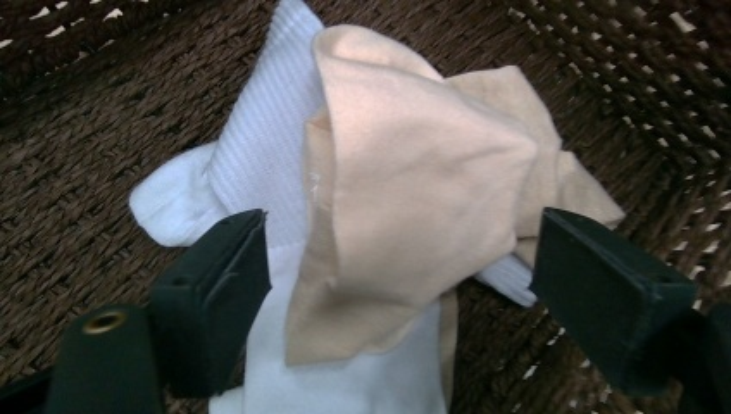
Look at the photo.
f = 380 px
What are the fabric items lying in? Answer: A brown woven basket
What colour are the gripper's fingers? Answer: The gripper's fingers are black.
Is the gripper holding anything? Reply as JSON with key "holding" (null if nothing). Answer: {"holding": null}
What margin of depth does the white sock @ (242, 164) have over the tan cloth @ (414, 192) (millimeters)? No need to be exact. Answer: It's 22 millimeters deeper.
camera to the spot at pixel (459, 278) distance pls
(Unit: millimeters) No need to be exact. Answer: About 141 millimeters from the camera.
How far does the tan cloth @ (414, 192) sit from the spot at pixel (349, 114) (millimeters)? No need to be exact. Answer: Roughly 33 millimeters in a straight line.
